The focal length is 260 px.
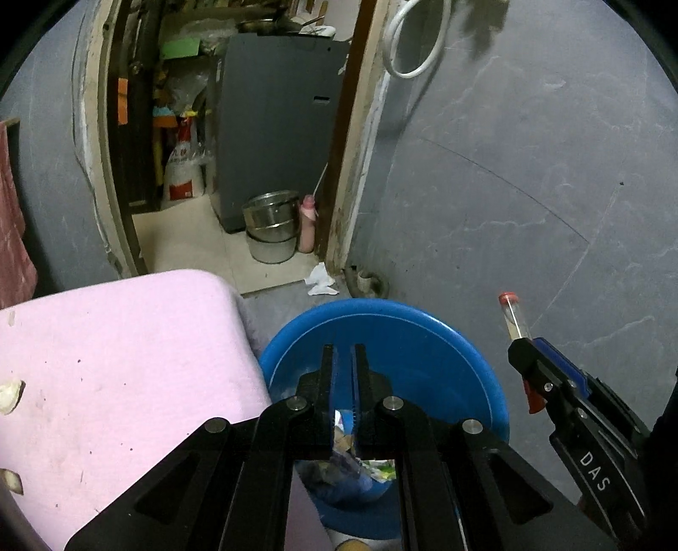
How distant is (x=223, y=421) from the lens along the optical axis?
0.218 feet

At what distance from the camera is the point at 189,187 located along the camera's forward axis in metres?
1.234

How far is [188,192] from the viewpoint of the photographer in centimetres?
124.5

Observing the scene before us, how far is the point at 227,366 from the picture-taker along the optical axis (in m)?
0.152

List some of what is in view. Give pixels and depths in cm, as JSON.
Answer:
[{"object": "pink bottle", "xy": [307, 224], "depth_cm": 96.4}, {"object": "crumpled white tissue", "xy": [319, 280], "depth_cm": 94.8}, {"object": "blue plastic bin", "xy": [423, 334], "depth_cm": 32.0}]

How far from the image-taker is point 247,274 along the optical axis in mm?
920

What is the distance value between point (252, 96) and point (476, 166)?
0.775 m

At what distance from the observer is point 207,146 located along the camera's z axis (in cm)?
103.7

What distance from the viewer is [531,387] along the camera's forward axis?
0.372ft

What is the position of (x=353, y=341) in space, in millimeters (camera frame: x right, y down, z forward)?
(17, 74, 336)

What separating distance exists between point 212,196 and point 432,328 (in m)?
1.195

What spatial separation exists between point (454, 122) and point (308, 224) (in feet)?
2.079

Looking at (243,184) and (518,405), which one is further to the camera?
(243,184)

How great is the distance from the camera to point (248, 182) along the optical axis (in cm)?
94.5

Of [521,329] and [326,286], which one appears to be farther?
[326,286]

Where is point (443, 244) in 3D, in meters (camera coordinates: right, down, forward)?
(0.278, -0.110, 0.657)

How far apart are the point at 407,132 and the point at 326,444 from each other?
801 mm

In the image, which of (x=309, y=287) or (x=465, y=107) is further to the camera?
(x=309, y=287)
